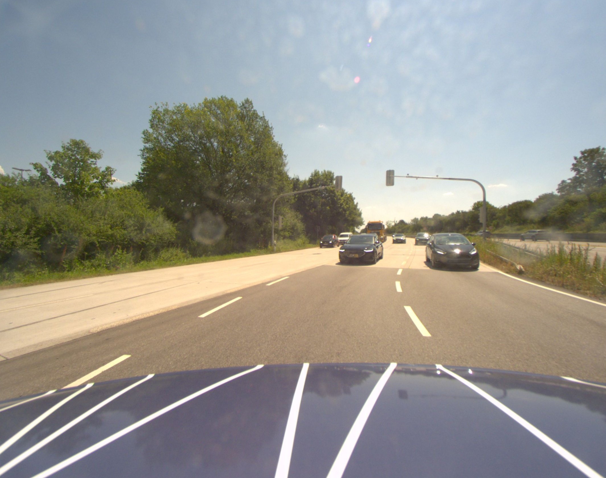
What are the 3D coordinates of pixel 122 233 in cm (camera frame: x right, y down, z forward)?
(-1033, -32, 1491)

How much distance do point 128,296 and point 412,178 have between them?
1947 centimetres

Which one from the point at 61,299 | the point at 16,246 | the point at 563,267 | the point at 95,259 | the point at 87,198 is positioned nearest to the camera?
the point at 61,299

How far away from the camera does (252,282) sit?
29.4 ft

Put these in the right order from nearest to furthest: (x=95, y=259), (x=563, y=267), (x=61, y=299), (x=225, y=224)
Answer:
(x=61, y=299) → (x=563, y=267) → (x=95, y=259) → (x=225, y=224)

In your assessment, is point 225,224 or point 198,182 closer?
point 198,182

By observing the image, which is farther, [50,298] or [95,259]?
[95,259]

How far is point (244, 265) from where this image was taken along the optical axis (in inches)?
571

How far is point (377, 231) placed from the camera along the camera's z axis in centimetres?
4051

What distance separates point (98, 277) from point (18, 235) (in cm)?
413

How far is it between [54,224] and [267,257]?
37.8 ft

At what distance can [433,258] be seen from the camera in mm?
11359

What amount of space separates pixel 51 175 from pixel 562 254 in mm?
24231

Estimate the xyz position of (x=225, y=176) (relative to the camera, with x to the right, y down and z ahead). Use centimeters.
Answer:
(-753, -601, 2498)

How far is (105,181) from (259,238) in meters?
13.6

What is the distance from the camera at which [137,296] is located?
24.3ft

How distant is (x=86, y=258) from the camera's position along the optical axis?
13431mm

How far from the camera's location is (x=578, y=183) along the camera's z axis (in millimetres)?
41221

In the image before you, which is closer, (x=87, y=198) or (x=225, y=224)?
(x=87, y=198)

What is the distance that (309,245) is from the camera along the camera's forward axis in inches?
1346

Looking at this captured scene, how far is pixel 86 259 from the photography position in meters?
13.4

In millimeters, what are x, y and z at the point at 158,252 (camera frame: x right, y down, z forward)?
(-9493, 867, 17082)

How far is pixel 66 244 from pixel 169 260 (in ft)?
17.7
